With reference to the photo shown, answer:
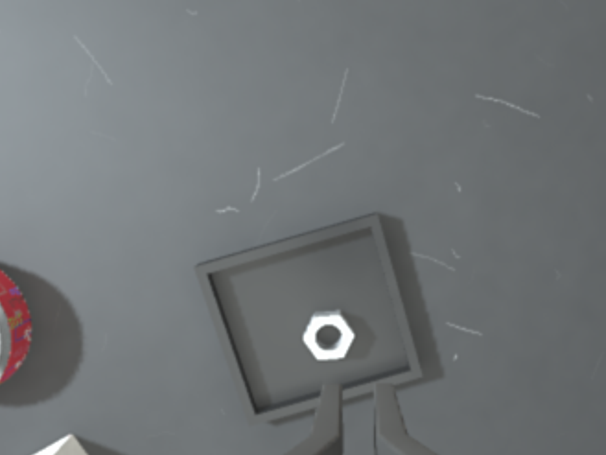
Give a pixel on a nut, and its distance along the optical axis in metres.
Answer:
[328, 349], 0.395 metres

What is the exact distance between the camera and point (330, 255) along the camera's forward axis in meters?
0.40

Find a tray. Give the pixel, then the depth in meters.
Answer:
[284, 303], 0.402 meters

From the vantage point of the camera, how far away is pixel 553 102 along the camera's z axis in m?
0.39

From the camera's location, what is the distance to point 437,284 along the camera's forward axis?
1.312 ft

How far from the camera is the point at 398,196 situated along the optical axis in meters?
0.40

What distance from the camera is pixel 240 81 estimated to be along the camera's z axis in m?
0.39

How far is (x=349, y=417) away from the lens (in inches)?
16.16

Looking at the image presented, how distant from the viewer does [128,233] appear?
1.330ft

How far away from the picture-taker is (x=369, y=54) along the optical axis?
1.276ft
